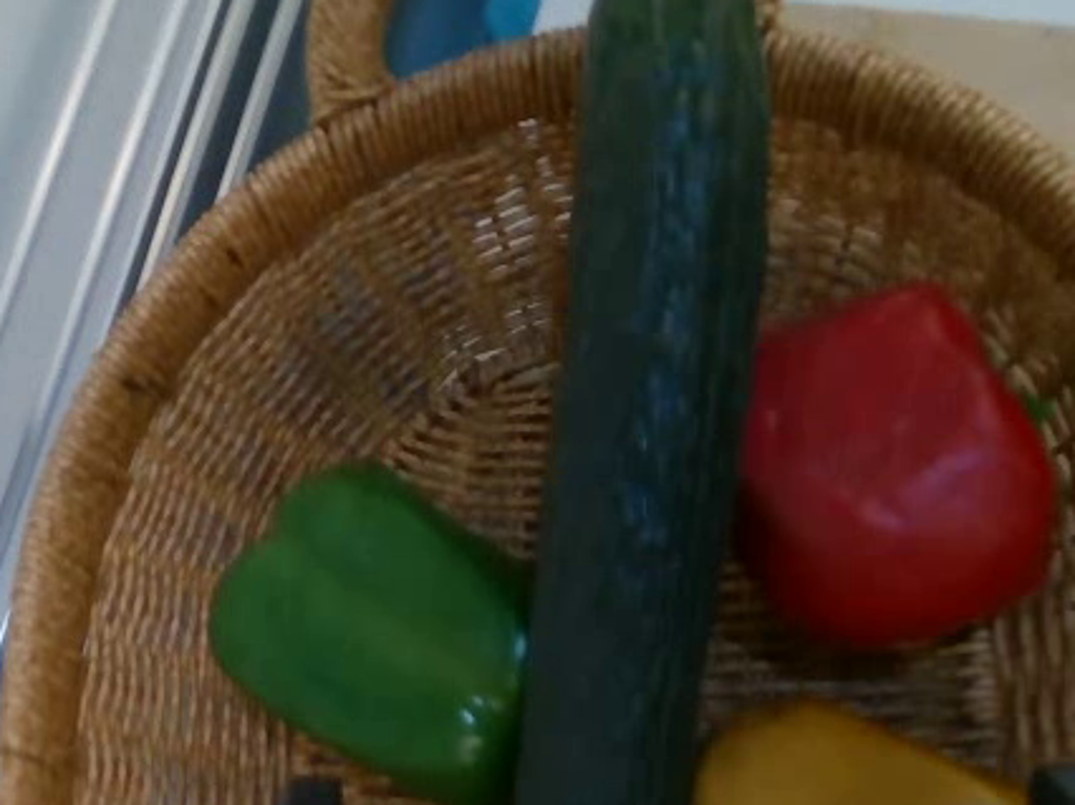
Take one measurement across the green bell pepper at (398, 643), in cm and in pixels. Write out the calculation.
True span ~ 5.7 cm
Opposite edges: (329, 742), (475, 536)
Span in pixels = sqrt((475 - 329)**2 + (742 - 536)**2) = 252 px
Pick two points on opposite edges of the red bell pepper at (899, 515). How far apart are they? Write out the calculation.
True span ~ 7.0 cm
Opposite edges: (822, 316), (946, 634)
Span in pixels = sqrt((946 - 822)**2 + (634 - 316)**2) = 341 px
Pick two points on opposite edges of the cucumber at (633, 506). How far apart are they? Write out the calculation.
True span ~ 3.5 cm
Opposite edges: (545, 497), (731, 517)
Span in pixels = sqrt((731 - 545)**2 + (517 - 497)**2) = 187 px
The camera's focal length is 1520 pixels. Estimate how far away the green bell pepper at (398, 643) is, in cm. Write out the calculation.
Distance = focal length * true span / span in pixels = 1520 * 5.7 / 252 = 34.4 cm
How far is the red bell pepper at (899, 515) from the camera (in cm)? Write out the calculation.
Distance = focal length * true span / span in pixels = 1520 * 7.0 / 341 = 31.2 cm
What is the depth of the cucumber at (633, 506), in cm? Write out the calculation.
Distance = focal length * true span / span in pixels = 1520 * 3.5 / 187 = 28.4 cm
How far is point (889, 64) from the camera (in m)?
0.327
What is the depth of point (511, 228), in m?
0.394
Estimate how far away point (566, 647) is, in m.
0.286
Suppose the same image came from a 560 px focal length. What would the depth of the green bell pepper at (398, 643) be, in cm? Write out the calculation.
Distance = focal length * true span / span in pixels = 560 * 5.7 / 252 = 12.7 cm
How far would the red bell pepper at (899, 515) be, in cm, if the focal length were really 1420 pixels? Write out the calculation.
Distance = focal length * true span / span in pixels = 1420 * 7.0 / 341 = 29.1 cm
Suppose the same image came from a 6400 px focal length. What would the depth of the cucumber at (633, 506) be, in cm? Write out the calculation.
Distance = focal length * true span / span in pixels = 6400 * 3.5 / 187 = 119.8 cm
